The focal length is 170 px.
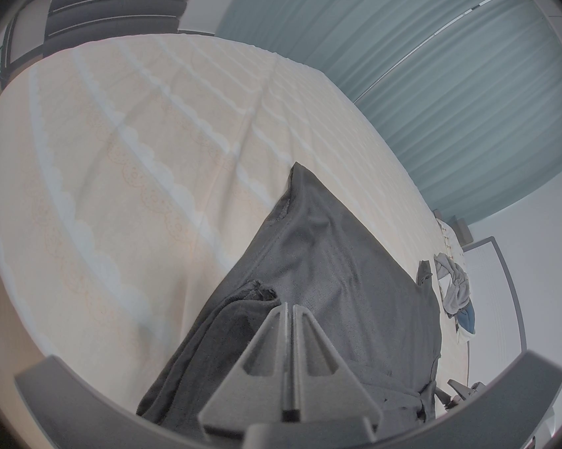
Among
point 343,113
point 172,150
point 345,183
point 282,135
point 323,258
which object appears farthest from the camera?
point 343,113

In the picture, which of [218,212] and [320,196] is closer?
[218,212]

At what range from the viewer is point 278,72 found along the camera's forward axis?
39.4cm

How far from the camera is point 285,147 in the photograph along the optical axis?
0.24 meters

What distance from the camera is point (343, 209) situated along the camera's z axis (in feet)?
0.79

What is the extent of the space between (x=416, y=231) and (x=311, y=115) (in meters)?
0.52

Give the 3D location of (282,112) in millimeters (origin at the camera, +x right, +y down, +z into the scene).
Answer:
(1, -209, 285)

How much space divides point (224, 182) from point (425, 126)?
163.2 cm

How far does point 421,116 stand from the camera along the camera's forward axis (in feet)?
3.10

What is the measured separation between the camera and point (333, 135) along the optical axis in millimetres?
380

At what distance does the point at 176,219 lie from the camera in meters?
0.12

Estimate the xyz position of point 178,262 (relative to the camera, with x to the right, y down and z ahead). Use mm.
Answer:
(-72, 27, 109)

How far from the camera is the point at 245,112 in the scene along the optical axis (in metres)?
0.22

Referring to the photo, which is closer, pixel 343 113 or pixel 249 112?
pixel 249 112

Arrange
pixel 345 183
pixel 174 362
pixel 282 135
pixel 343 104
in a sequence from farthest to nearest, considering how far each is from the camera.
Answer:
pixel 343 104 → pixel 345 183 → pixel 282 135 → pixel 174 362

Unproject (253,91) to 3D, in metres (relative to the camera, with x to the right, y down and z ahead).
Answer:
(-0.053, -0.243, 0.263)

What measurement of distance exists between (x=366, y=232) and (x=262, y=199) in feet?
0.60

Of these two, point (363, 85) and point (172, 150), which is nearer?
point (172, 150)

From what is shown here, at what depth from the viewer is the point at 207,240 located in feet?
0.42

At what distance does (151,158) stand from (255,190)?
0.10 meters

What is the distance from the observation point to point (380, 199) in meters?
0.38

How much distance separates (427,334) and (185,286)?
1.668 feet

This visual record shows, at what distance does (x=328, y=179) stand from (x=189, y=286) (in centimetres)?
24.8
